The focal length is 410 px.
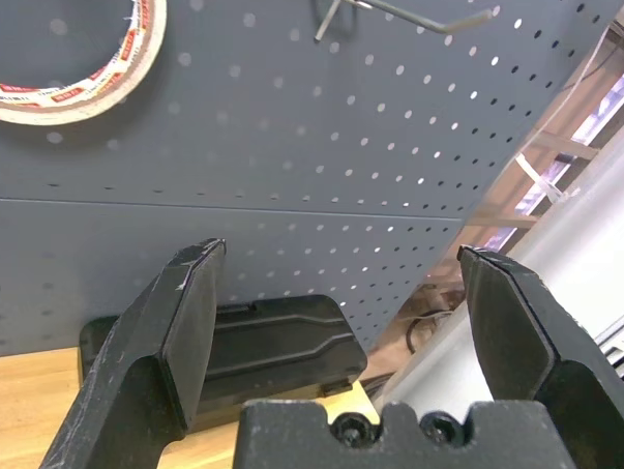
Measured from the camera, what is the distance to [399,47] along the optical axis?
23.5 cm

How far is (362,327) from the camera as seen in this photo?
1.376 ft

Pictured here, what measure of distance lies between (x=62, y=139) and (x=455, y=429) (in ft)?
0.646

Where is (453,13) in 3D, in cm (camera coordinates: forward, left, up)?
(23.9, -8.4, 13.0)

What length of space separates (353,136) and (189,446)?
0.219 m

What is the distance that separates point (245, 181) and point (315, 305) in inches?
5.43

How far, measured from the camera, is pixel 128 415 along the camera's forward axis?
70mm

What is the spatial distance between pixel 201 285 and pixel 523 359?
0.248 ft

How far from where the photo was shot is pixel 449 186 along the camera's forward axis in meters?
0.338

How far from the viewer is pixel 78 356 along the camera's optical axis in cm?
26.4

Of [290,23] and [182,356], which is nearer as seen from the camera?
[182,356]

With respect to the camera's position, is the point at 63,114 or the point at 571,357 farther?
the point at 63,114

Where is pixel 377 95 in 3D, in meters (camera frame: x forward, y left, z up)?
(0.249, -0.040, 0.085)

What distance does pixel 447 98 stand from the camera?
278 mm

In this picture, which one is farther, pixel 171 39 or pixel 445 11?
pixel 445 11

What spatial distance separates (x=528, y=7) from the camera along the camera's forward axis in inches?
10.27

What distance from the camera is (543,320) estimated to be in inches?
3.34
